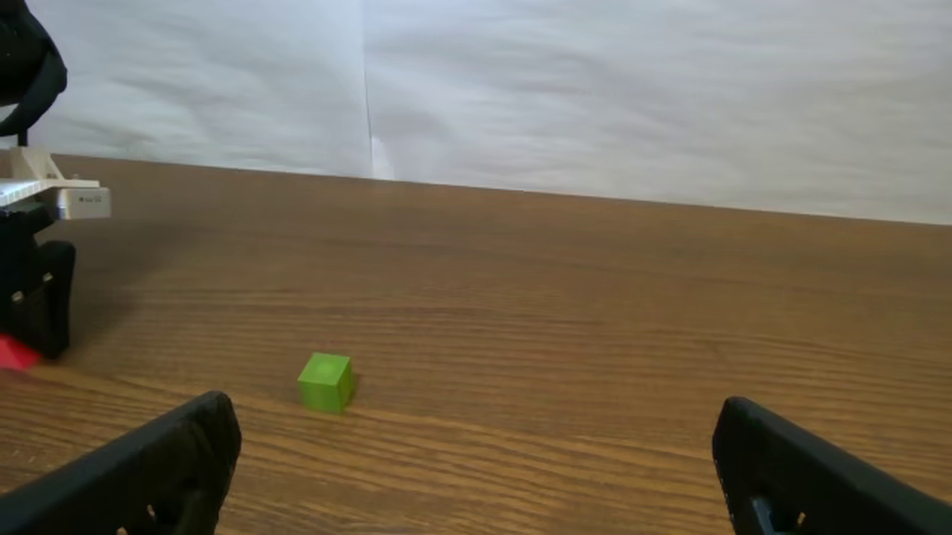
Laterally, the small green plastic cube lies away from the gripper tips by 9.6 centimeters left.
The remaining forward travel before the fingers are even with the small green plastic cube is 16.0 centimeters.
